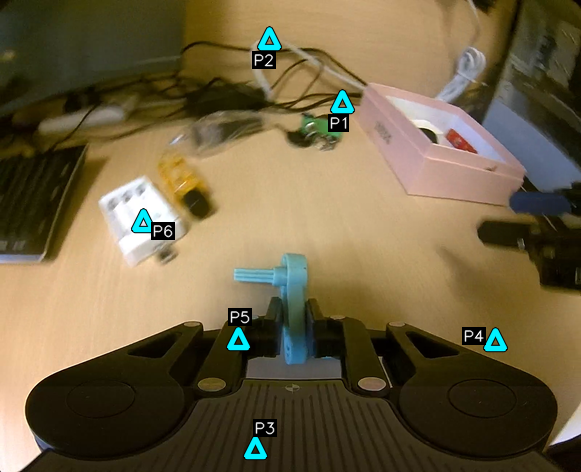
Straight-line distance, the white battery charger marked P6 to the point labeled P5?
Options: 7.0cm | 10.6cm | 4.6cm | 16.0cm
16.0cm

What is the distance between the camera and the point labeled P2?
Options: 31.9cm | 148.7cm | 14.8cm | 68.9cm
31.9cm

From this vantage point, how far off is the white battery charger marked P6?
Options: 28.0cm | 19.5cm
19.5cm

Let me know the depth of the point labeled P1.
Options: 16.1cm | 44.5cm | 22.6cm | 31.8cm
44.5cm

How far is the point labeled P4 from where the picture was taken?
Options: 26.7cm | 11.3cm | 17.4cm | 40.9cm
17.4cm

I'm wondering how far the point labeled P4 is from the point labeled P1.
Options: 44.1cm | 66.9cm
44.1cm

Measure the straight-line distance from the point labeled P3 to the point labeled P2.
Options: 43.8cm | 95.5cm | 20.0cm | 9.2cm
43.8cm

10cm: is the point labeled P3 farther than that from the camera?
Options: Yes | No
No

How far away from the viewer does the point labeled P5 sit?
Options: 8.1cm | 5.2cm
8.1cm

